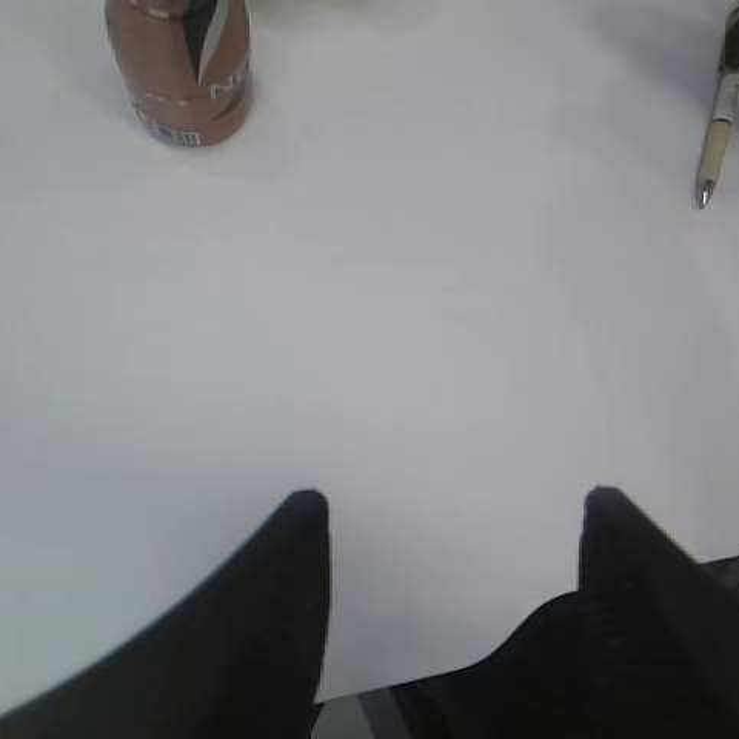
**Question:** In which lateral direction, left or right, does the coffee bottle sit relative to the gripper?
**Answer:** Left

**Question:** How far forward of the tool tip is the grey pen, along the tool axis? Give it in cm.
**Answer:** 38.9 centimeters

**Question:** Going 40 centimeters along the direction the fingers point: short of the coffee bottle still? Return a boolean.
**Answer:** False

**Question:** In which direction and by how much should the end effector translate sideways to align with the grey pen? Give it in cm.
**Answer:** 16.9 centimeters to the right

